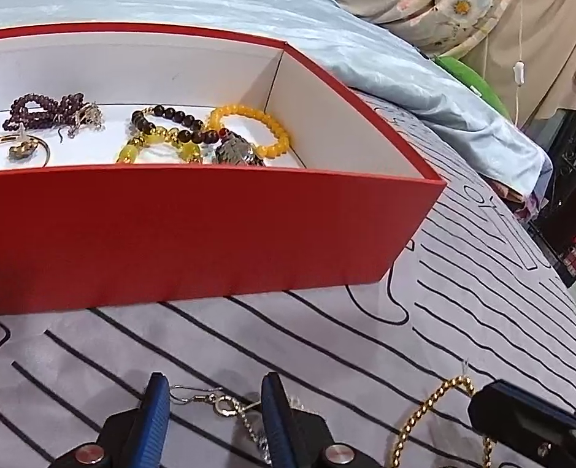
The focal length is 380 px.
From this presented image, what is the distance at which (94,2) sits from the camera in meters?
0.369

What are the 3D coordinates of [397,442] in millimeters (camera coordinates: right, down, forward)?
(49, 82, 133)

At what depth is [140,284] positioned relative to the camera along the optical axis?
128 millimetres

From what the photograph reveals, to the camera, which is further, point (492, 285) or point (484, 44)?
point (484, 44)

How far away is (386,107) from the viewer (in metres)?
0.451

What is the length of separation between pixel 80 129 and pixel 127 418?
194mm

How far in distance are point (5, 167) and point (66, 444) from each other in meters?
0.155

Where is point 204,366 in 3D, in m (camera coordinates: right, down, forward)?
(-0.030, 0.048, 0.129)

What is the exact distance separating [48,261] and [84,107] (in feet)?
0.517

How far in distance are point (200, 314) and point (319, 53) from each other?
0.390 metres

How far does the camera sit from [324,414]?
0.132 meters

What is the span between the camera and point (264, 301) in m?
0.161

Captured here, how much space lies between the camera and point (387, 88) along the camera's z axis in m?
0.472

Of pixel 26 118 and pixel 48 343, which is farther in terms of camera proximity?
pixel 26 118

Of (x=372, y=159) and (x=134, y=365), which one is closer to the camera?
(x=134, y=365)

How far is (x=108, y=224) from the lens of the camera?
10.2 cm

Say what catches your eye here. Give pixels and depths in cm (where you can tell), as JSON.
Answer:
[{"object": "gold bangle", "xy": [5, 152]}, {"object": "silver earring", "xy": [226, 408], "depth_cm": 12.1}, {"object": "pale blue quilt", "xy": [151, 2], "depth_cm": 42.0}, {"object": "red box", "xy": [139, 229], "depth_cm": 10.9}]

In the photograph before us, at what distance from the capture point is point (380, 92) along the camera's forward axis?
1.549ft
